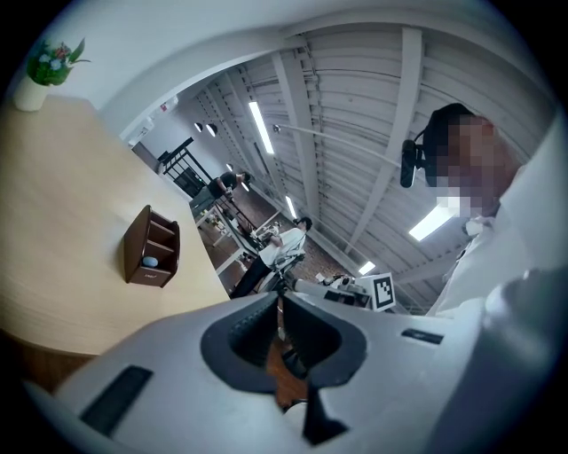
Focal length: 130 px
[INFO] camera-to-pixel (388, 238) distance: 2.5 m.
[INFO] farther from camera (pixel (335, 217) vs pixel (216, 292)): Pixel (335, 217).
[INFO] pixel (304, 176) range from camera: 2.9 m.
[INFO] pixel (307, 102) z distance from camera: 1.7 m.
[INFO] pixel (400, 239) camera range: 2.3 m.
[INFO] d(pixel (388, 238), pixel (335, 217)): 1.6 m.
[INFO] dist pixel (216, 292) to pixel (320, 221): 4.3 m.
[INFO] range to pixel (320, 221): 4.5 m.
